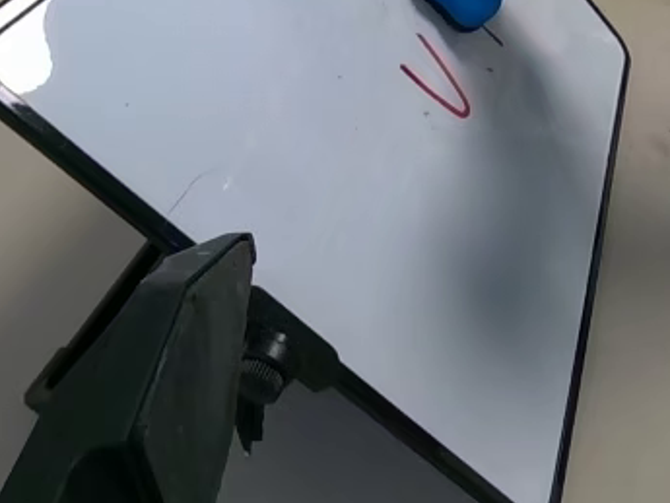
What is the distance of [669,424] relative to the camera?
259mm

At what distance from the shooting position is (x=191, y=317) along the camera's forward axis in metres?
0.10

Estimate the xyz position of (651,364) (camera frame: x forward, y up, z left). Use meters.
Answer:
(0.278, -0.042, -0.118)

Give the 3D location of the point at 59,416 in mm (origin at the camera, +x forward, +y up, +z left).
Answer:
(85, -17, 29)

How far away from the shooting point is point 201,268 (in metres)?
0.11

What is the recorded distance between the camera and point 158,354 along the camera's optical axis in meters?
0.09

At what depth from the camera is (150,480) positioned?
8.4cm

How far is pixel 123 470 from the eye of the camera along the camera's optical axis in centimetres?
8.3

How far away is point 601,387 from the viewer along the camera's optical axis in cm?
27.1

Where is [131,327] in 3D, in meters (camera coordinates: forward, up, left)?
(0.096, -0.009, 0.024)

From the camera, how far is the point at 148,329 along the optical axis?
9.5 centimetres

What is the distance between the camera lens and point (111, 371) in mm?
90
